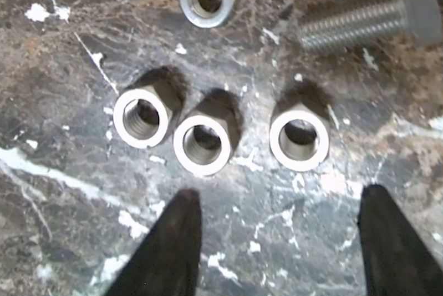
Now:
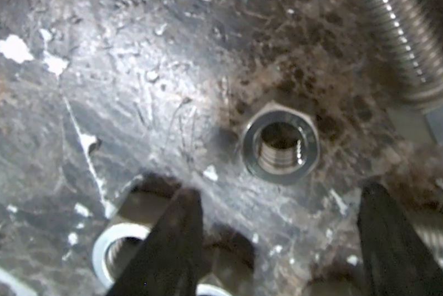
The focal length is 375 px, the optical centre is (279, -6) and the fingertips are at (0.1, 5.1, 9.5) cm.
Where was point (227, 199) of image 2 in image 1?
[197, 63]
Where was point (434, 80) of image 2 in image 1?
out of view
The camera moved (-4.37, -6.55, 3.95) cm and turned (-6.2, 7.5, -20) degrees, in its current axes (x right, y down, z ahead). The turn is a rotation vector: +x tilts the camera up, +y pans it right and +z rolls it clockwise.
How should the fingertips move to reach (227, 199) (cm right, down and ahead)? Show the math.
Match in image 1: (197, 63)
Lens distortion: small
With the camera's turn undone = (197, 63) rotated by (6.2, -7.5, 20) degrees = (133, -17)
Parallax in y = -17 - 199 = -216 px
Pixels from centre = -17 - (-6) = -11 px
Depth = (focal length · move down - pixels from centre · move ahead) / parallax = (375 · (-6.55) - (-11) · 3.95) / (-216) = (-2456.25 - (-43.45)) / (-216) = -2412.8 / (-216) = 11.2 cm
Right of the camera ≈ -1.6 cm
Down from the camera ≈ 5.7 cm
Offset = (right, down, depth) - fingertips = (-1.6, 5.7, 11.2) - (0.1, 5.1, 9.5) = (-1.7, 0.6, 1.7) cm
Between the fingers? maybe
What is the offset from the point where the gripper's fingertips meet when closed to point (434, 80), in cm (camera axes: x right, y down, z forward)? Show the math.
Match in image 1: out of view, so can't triangulate
Depth by eye ≈ 8.7 cm
Right of the camera = (x - centre x) · depth / focal length = (434 - 279) · 8.7 / 375 = 3.6 cm
Down from the camera = (y - centre y) · depth / focal length = (80 - (-6)) · 8.7 / 375 = 2.0 cm
Offset = (right, down, depth) - fingertips = (3.6, 2.0, 8.7) - (0.1, 5.1, 9.5) = (3.5, -3.1, -0.8) cm
Between the fingers? no
